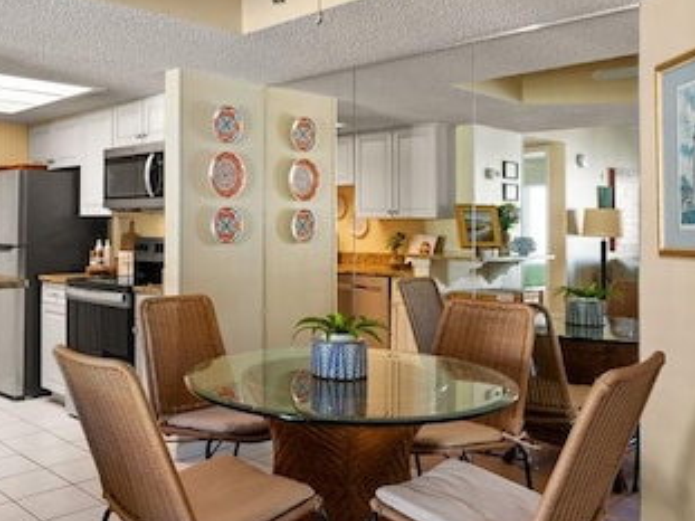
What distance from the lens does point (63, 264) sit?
5.00 metres

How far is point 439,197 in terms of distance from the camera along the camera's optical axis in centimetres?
385

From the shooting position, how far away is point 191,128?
12.0ft

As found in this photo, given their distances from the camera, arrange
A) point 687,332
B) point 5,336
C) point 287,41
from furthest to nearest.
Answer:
point 5,336 → point 287,41 → point 687,332

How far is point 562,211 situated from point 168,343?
186 cm

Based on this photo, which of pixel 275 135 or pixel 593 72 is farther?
pixel 275 135

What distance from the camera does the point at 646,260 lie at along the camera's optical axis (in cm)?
283

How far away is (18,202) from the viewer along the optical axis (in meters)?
4.73

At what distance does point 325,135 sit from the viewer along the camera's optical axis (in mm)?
4359

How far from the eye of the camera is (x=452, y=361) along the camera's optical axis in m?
2.76

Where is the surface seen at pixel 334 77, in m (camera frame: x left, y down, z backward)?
(0.10, -1.08, -3.99)

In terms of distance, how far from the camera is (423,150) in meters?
3.96

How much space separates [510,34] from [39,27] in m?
2.15

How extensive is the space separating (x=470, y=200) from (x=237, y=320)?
1456 millimetres

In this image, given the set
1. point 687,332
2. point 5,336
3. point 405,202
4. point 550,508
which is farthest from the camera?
point 5,336

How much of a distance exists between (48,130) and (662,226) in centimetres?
465

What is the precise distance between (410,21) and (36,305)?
3407 mm

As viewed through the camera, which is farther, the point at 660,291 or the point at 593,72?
the point at 593,72

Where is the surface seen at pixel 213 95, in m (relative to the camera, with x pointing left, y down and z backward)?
(0.78, -0.95, -3.77)

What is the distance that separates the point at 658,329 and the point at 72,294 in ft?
11.6

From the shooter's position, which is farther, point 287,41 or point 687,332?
point 287,41

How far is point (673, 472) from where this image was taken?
263 cm

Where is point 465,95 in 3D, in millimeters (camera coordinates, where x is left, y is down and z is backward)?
(-587, -862, -3658)
